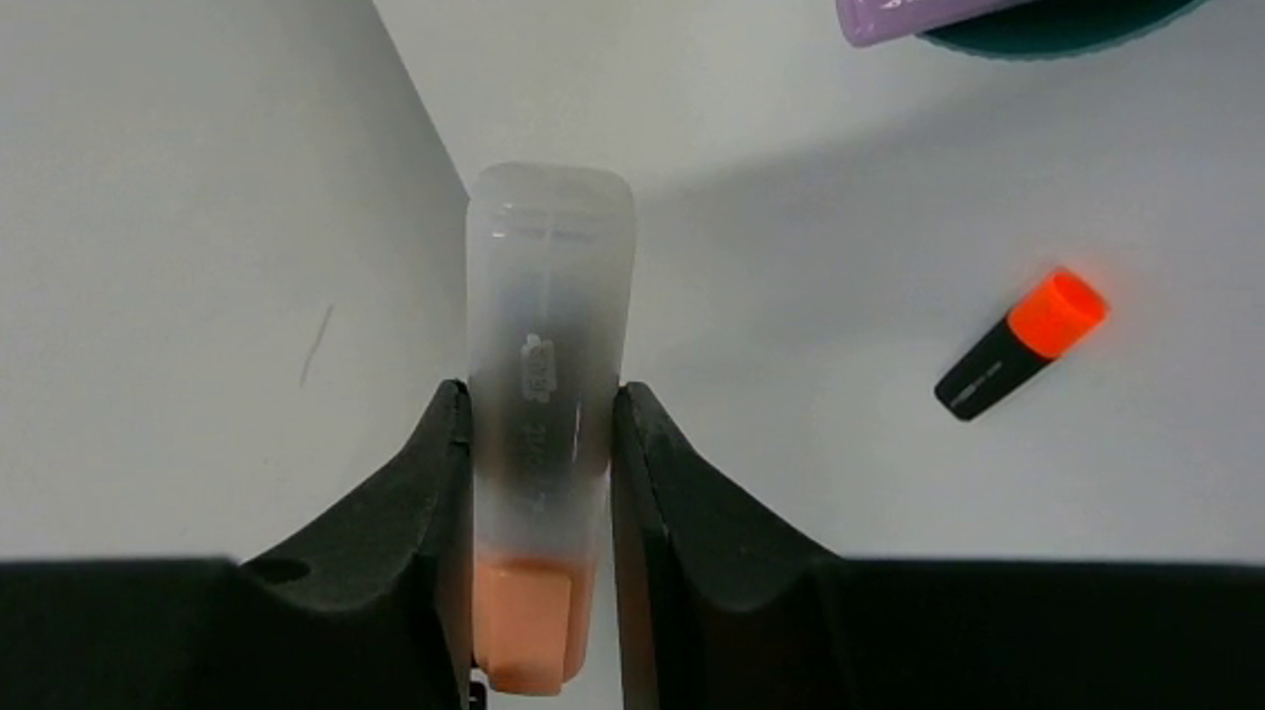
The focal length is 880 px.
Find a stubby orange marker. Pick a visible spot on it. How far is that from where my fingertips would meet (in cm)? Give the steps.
Where the fingertips would meet: at (549, 393), depth ~ 14.9 cm
Stubby orange marker: at (1024, 340), depth ~ 38.3 cm
Forward = object depth - fingertip depth = 38.3 - 14.9 = 23.4 cm
Right of the fingertips ~ 20.4 cm
Down from the fingertips ~ 1.1 cm
Total distance = sqrt(forward**2 + right**2 + down**2) = sqrt(23.4**2 + 20.4**2 + 1.1**2) = 31.1 cm
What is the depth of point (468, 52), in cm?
67.1
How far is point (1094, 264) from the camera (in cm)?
35.7
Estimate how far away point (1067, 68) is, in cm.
33.0
